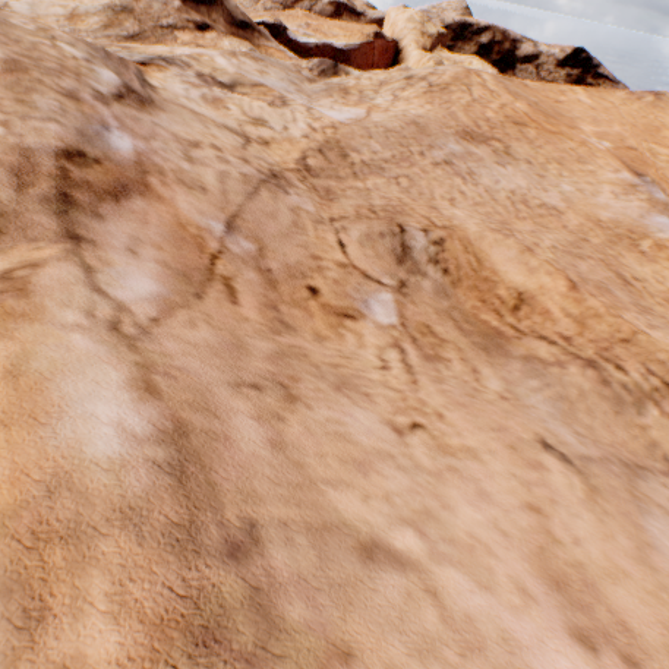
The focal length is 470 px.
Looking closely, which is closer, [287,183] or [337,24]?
[287,183]

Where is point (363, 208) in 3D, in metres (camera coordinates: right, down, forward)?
(0.41, -1.91, 7.08)

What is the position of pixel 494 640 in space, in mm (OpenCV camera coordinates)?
(622, 1218, 2004)

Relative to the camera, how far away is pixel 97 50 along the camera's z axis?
658 cm

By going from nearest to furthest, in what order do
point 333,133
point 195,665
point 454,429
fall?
1. point 195,665
2. point 454,429
3. point 333,133

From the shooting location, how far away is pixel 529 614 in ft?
7.32

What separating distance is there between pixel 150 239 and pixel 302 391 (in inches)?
80.2

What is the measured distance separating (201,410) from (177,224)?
2.66m

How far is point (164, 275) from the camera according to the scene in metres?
3.82

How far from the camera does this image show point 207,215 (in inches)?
196

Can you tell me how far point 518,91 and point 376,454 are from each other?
1167 cm

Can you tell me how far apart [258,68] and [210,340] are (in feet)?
34.7

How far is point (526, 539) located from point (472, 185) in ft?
23.1

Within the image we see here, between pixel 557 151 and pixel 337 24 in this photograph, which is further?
pixel 337 24

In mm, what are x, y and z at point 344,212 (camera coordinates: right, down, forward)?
(119, -1788, 6852)

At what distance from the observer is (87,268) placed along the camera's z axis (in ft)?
10.4

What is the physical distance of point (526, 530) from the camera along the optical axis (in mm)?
2927

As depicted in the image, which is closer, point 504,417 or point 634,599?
point 634,599

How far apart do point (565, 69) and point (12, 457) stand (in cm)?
6234

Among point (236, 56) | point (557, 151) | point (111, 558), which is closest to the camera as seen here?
point (111, 558)

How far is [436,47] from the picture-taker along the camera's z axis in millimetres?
43062

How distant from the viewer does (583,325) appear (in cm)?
634

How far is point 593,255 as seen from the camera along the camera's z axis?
7.84 m
